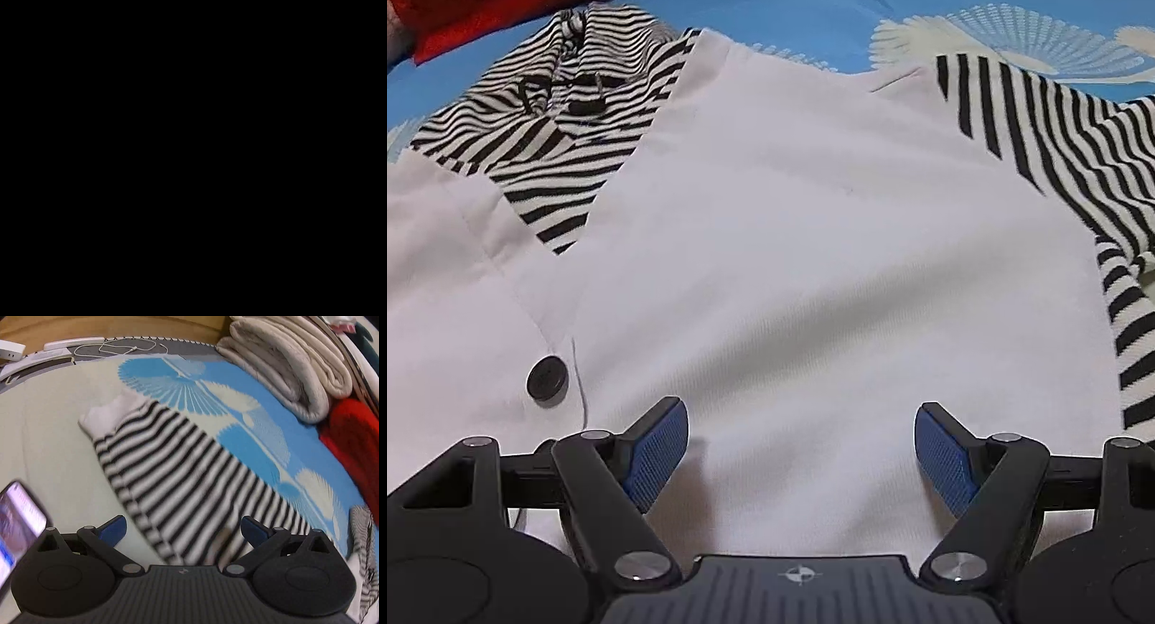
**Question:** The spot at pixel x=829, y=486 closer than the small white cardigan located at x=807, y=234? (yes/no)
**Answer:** yes

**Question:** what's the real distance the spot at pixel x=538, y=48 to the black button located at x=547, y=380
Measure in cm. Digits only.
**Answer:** 46.4

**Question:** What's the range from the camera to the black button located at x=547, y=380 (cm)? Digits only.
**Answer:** 20.7

